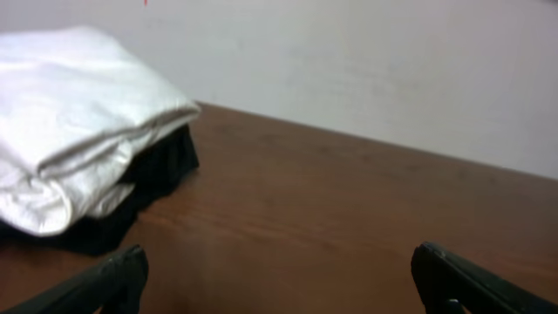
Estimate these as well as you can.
Q1. If the gripper were to line up with the black garment located at (158, 170), would it shift left or right?
A1. Left.

Q2. Quick one: depth of the black garment located at (158, 170)?
A2. Roughly 31.0 centimetres.

